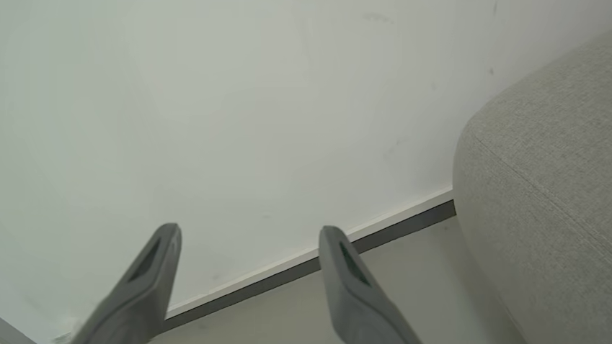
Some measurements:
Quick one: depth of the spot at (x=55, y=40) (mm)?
563 millimetres
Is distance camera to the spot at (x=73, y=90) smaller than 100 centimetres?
yes
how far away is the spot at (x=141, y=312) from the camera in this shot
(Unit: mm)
72 millimetres
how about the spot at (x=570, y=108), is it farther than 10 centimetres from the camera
yes
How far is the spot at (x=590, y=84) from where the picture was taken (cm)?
33.6 centimetres
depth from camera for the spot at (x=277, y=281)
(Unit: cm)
82.9 centimetres
